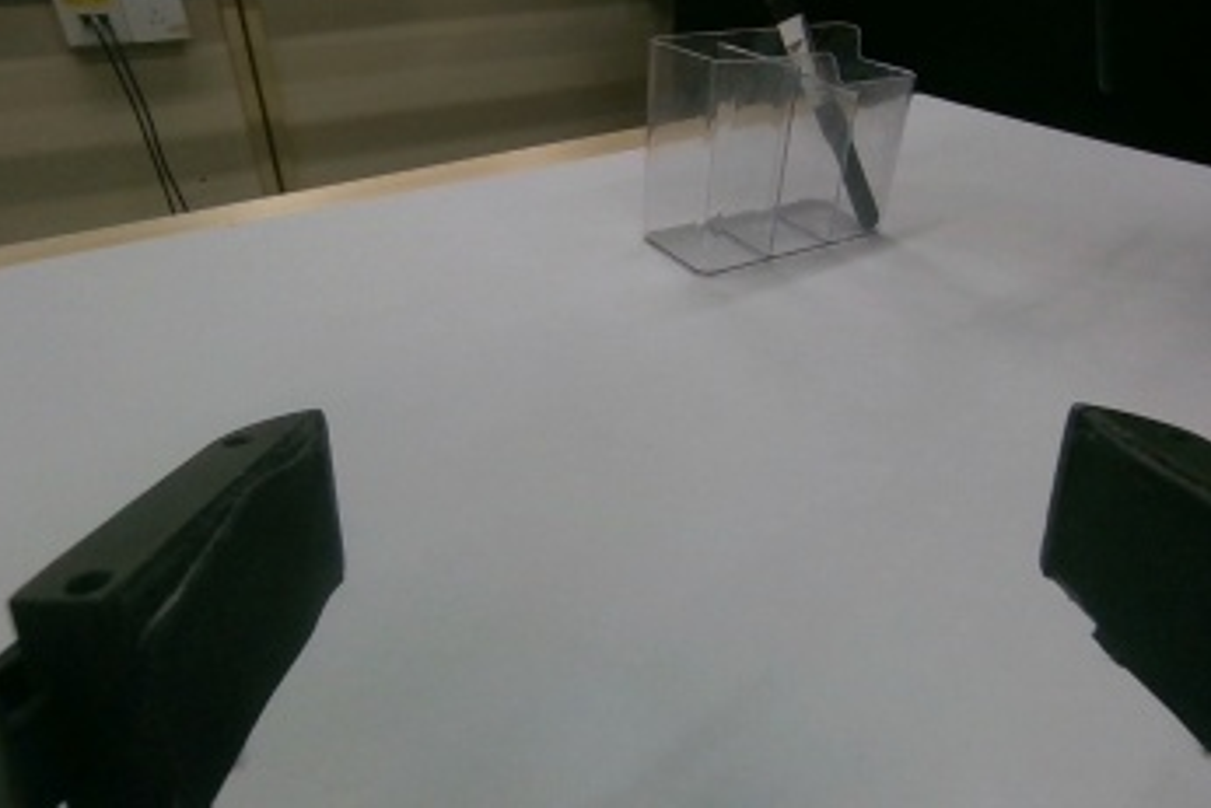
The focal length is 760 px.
<question>How far off is the organizer @ column 771, row 127 from the brush @ column 778, row 1? [cm] A rough figure will do. Answer in JSON.</question>
<answer>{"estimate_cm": 8}</answer>
